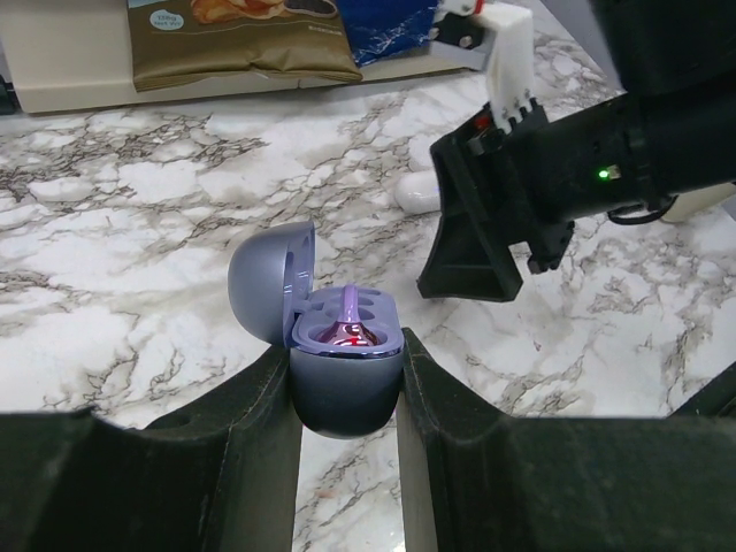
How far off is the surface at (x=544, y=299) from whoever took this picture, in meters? 0.423 m
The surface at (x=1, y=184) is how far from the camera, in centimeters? 31.7 cm
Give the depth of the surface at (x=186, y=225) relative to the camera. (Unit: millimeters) 346 mm
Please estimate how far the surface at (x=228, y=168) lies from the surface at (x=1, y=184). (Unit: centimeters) 15.8 cm
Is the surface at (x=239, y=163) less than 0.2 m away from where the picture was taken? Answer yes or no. no
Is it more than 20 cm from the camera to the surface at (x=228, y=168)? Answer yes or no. yes
